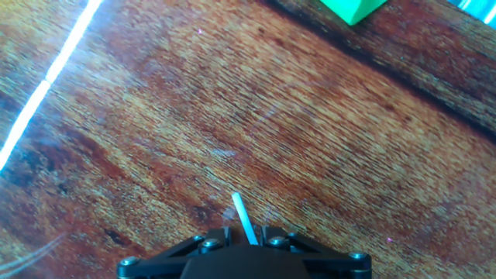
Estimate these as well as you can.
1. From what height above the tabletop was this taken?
around 25.4 centimeters
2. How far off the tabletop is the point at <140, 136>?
around 0.0 centimeters
